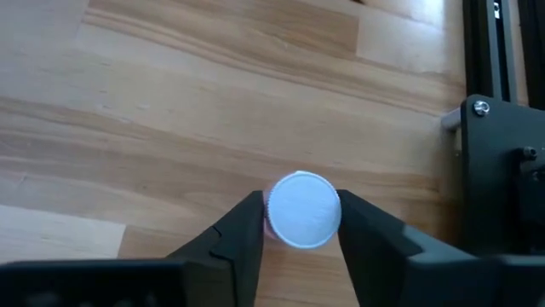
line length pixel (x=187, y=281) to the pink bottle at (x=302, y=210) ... 0.06 m
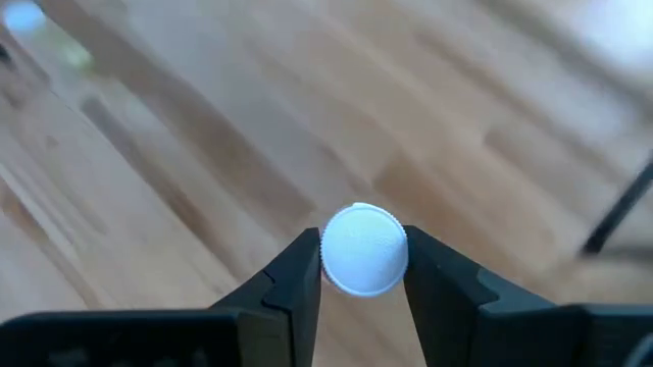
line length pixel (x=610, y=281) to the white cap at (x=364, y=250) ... 0.27 m
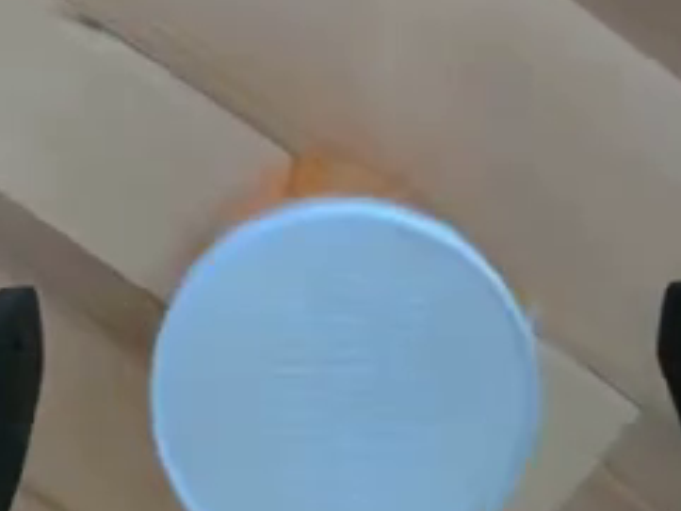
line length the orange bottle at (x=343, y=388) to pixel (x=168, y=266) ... 0.07 m
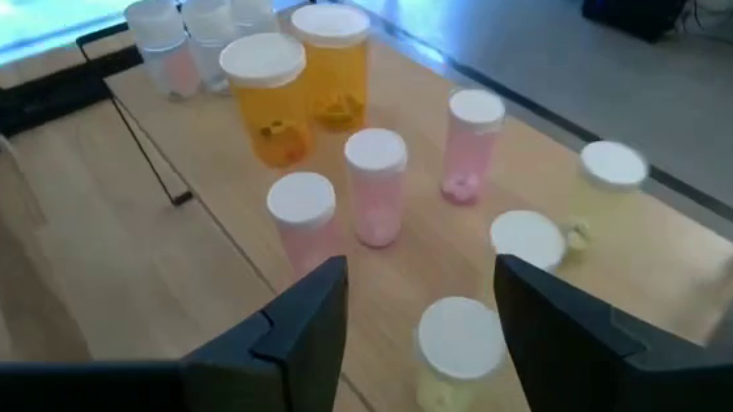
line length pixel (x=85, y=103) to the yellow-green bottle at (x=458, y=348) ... 0.60 m
